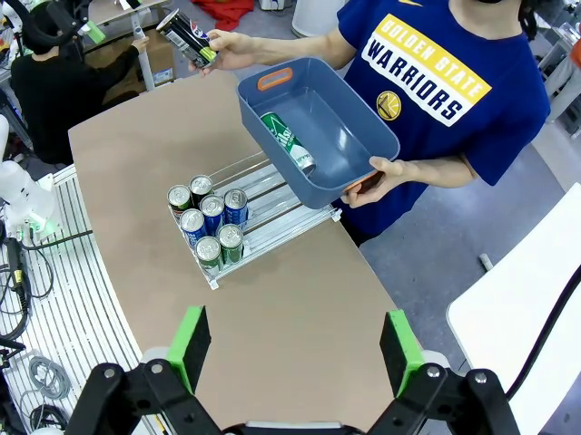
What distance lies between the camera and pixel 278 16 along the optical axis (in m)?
2.55

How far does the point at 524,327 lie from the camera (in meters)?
0.82

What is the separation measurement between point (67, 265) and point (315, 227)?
754 mm

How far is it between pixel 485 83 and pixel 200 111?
0.80 m

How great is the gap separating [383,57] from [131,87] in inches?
74.64

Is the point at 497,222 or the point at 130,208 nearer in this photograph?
the point at 130,208

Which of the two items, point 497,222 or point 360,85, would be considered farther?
point 497,222

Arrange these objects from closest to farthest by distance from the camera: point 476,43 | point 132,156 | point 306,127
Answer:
1. point 476,43
2. point 306,127
3. point 132,156

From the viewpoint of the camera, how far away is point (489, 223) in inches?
79.38

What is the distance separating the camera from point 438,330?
1.68 metres

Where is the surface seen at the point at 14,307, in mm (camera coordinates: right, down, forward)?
(-869, 260, 743)

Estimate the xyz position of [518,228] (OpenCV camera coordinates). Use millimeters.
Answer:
(1726, 26, 2034)

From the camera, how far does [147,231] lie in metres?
0.78

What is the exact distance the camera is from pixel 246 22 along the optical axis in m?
2.47

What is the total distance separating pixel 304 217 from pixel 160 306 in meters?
0.43

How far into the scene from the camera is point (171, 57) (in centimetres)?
187.0

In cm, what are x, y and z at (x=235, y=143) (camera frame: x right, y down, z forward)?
(-15.5, -23.7, 91.7)

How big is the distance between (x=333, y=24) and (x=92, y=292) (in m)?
2.51

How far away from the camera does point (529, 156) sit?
2.39m

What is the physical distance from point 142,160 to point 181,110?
213 millimetres

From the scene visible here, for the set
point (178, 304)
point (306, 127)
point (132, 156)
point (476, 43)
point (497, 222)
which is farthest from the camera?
point (497, 222)

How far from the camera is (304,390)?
0.68m

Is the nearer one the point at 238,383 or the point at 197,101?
the point at 238,383
